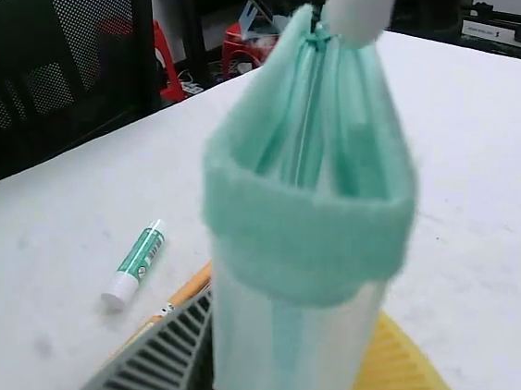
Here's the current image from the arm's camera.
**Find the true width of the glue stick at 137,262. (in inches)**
0.8 inches.

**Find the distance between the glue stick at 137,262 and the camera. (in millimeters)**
322 millimeters.

